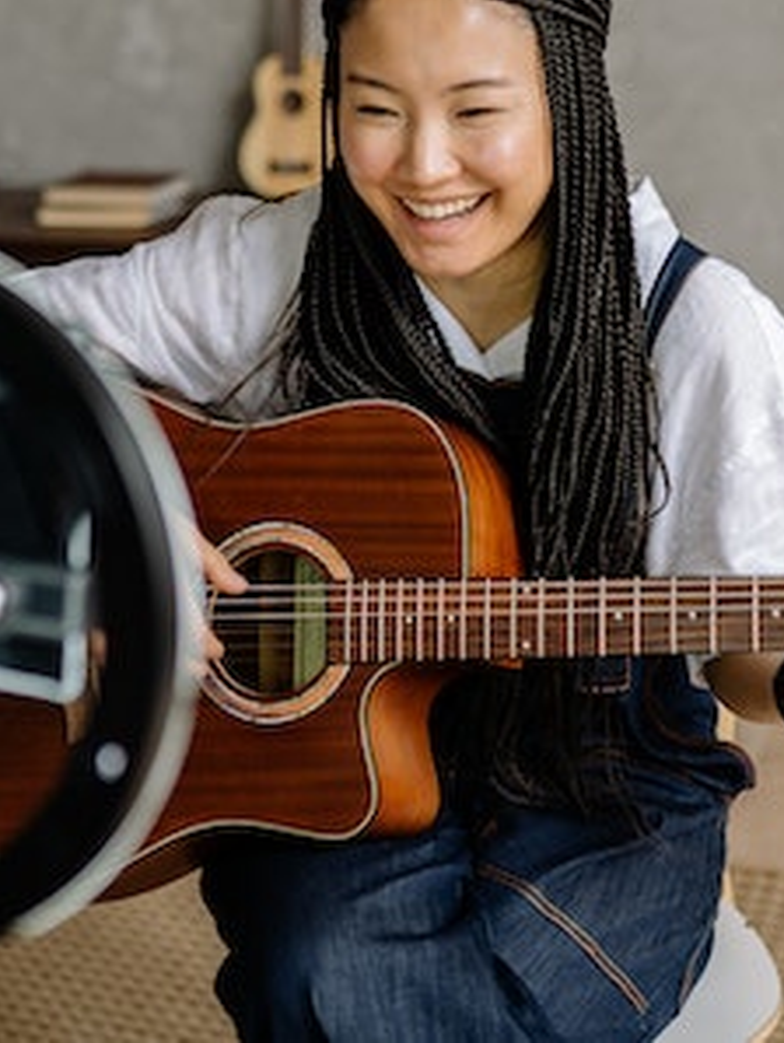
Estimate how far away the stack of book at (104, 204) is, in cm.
286.1
